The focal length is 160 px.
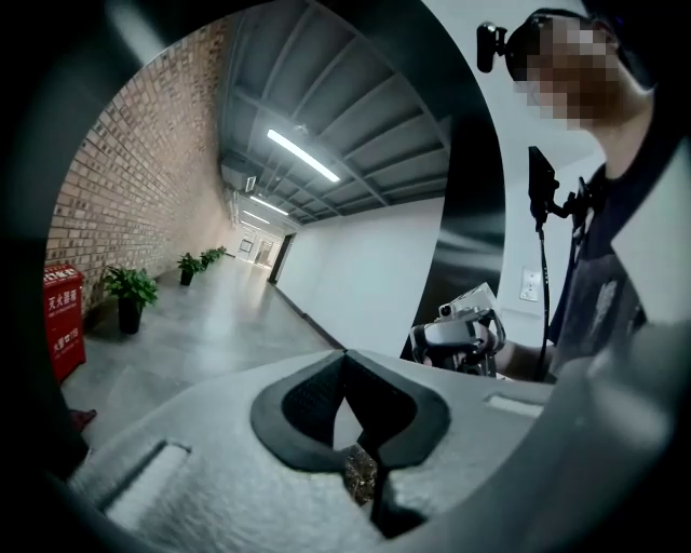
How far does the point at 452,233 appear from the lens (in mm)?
931

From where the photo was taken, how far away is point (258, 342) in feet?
6.414

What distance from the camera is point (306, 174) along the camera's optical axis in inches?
115.37

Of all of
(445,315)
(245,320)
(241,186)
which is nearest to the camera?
(445,315)

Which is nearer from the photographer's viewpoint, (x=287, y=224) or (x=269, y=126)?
(x=269, y=126)

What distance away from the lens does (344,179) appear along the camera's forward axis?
9.030ft

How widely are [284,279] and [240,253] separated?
169.0cm

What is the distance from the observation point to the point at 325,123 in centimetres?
164.4

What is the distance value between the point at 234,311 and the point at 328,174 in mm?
2755

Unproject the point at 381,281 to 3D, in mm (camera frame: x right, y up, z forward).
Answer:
(580, -154, 2527)

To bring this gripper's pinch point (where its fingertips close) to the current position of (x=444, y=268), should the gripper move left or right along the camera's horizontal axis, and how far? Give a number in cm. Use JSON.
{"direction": "right", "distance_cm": 60.0}

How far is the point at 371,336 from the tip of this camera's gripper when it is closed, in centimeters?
240.6

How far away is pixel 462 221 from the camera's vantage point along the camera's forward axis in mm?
899

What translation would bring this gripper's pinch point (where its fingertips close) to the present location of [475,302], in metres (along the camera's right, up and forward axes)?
(0.190, 0.006, 0.097)

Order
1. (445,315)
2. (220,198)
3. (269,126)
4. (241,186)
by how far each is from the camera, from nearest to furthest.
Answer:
(445,315)
(269,126)
(241,186)
(220,198)

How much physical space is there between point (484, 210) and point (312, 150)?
214.2 cm

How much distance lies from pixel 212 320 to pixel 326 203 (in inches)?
129.29

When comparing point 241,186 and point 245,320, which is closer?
point 245,320

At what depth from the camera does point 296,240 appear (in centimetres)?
530.7

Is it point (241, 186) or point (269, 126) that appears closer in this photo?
point (269, 126)

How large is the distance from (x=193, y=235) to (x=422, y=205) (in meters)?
5.050

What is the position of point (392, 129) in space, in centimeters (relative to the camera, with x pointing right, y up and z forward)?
(52.9, 158.4, 143.6)

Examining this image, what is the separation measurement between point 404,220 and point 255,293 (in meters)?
4.000

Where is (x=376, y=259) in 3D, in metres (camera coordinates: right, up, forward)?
(0.539, 0.203, 2.758)

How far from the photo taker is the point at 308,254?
4584 millimetres

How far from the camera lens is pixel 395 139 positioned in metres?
1.614

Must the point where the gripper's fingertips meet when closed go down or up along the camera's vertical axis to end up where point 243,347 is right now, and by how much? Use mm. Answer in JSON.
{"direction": "down", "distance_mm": 867}
